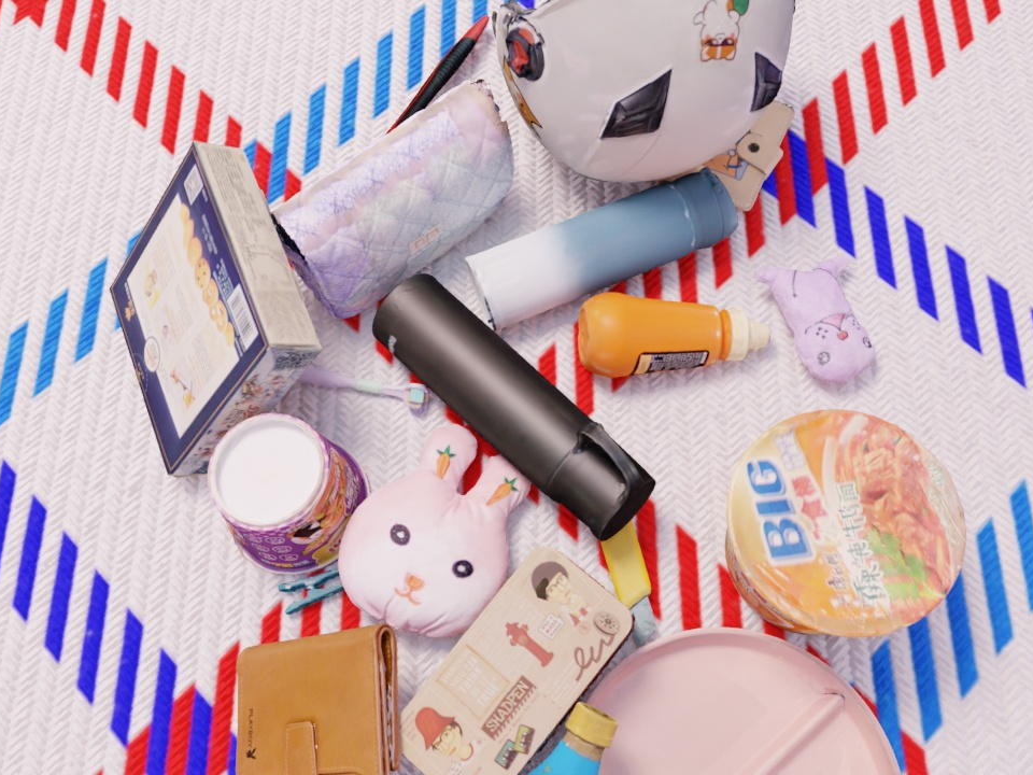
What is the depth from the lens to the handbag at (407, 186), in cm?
77.8
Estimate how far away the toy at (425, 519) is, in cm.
72.5
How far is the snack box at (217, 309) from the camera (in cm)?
73.6
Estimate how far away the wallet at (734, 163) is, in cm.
85.1
